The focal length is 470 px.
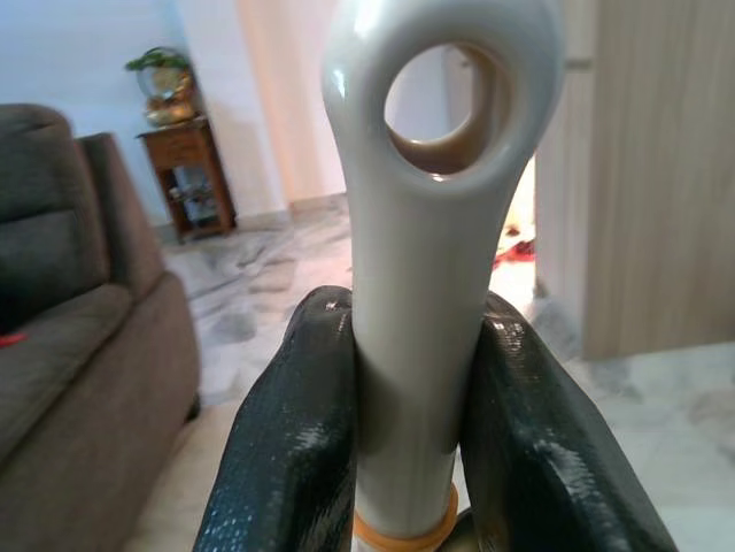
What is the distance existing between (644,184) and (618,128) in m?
0.153

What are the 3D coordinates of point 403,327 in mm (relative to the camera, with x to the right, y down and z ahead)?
(5, 8, 66)

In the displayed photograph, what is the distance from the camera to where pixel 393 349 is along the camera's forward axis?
2.70 inches

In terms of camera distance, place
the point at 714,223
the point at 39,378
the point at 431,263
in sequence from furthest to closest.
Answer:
the point at 714,223, the point at 39,378, the point at 431,263

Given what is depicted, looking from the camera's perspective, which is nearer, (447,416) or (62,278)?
(447,416)

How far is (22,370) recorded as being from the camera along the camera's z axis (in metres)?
0.805

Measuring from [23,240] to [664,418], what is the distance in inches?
54.89

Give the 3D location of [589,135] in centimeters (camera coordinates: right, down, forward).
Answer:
(49.0, -30.8, 104.2)

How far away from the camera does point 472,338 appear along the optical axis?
0.072 meters

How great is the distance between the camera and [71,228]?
903 millimetres

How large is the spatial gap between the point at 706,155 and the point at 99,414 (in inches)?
53.24

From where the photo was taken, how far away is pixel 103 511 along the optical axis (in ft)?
2.794

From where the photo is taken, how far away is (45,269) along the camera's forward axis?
0.892 metres

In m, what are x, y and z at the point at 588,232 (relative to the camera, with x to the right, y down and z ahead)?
(0.525, -0.096, 1.121)

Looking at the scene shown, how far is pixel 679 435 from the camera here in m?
1.007

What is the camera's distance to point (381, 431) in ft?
0.256

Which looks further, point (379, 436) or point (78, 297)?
point (78, 297)

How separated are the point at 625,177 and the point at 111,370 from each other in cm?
114.9

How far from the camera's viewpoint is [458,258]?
0.211 feet

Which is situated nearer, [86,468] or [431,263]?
[431,263]

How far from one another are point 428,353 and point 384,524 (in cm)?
4.6

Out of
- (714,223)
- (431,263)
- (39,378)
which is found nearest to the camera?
(431,263)

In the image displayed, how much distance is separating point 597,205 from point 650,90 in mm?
254
